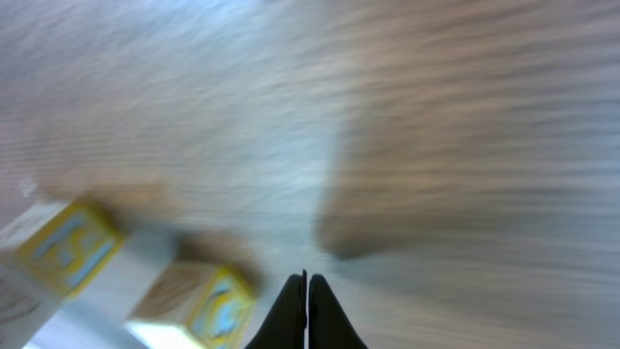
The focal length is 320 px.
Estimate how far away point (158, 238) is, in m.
0.135
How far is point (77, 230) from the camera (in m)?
0.124
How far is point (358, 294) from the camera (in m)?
0.111
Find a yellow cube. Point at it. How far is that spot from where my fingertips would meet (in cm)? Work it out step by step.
Where the fingertips would meet: at (306, 289), depth: about 9.5 cm
Yellow cube: at (61, 241), depth: about 11.9 cm
Ahead = object depth - fingertip depth = 11.9 - 9.5 = 2.4 cm
Right of the fingertips: about -9.4 cm
Down from the fingertips: about -0.9 cm
Distance = sqrt(ahead^2 + right^2 + down^2) = sqrt(2.4^2 + (-9.4)^2 + (-0.9)^2) = 9.7 cm
